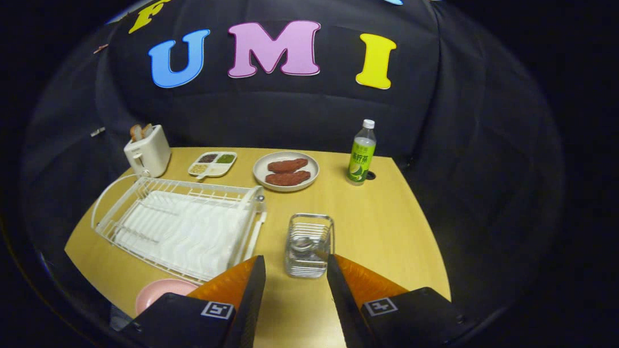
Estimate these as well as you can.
Assess if the wooden counter at (383, 227) is at a larger distance from the camera than pixel (163, 271).

Yes.

How far does the camera sit from the pale dish at (286, 172)?

Around 56.8 cm.

Depth-wise, which is further back, the cream toaster at (147, 150) or the white dish rack at (183, 227)?

The cream toaster.

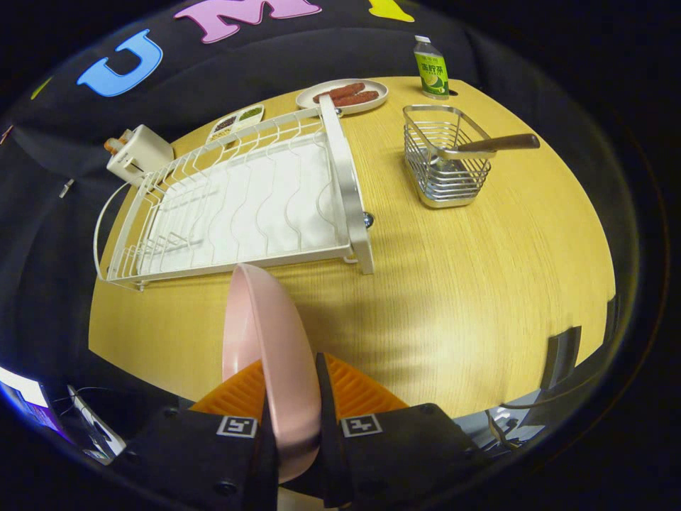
Assess if the dish rack at (238, 206) is at a larger distance from the camera than the bench at (479, 284).

Yes.

How far does the camera sit from pixel (185, 271)?

Around 23.0 cm.

Depth-wise, which is further back, pixel (493, 301) or pixel (259, 180)?

Pixel (259, 180).

